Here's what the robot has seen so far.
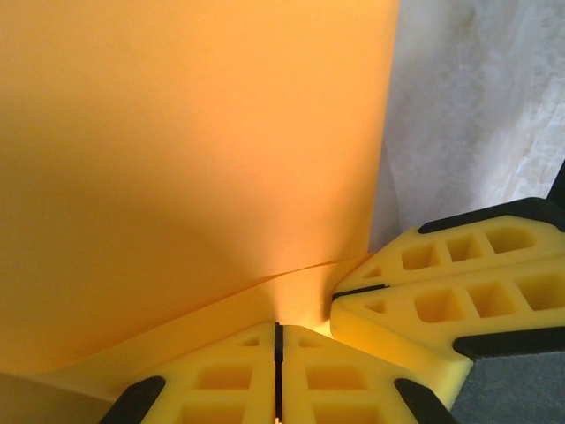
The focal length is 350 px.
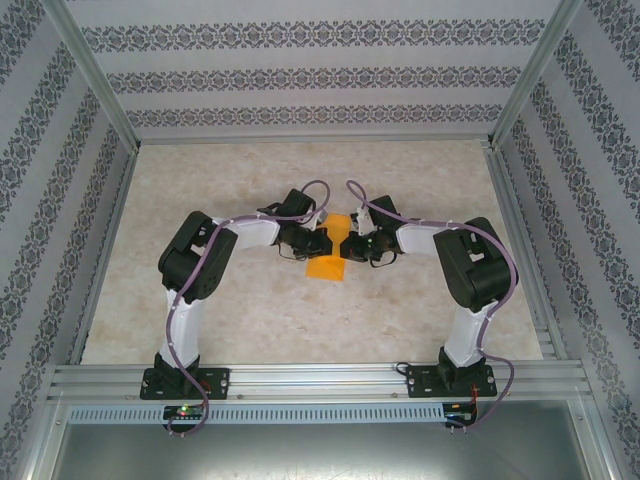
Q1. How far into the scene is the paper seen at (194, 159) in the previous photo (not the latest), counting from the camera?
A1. 0.068 m.

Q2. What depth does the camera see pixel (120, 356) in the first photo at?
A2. 0.067 m.

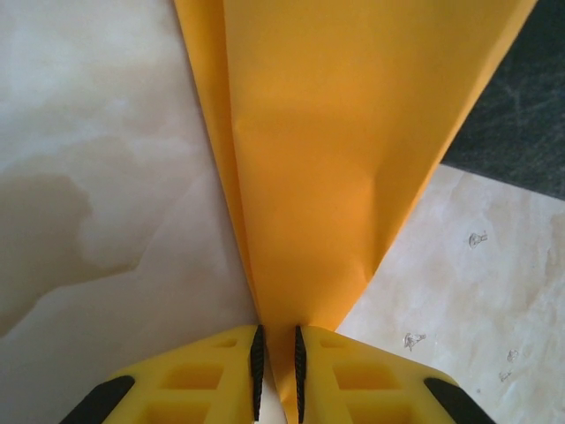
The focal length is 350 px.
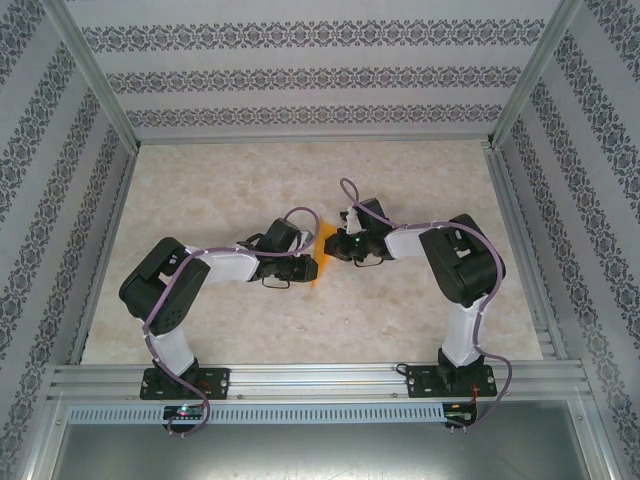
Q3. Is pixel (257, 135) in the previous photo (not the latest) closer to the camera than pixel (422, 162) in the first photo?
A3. Yes.

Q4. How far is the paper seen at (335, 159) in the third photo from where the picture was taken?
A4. 0.080 m.

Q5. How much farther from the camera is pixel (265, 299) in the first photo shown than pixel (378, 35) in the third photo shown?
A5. 0.025 m.

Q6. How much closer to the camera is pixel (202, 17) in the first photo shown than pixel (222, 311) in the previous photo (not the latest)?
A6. 0.027 m.

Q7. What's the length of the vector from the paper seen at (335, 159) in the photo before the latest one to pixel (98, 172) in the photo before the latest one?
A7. 0.052 m.

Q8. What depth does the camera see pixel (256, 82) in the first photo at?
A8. 0.074 m.

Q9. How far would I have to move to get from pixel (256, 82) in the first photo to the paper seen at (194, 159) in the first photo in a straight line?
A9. 0.022 m.

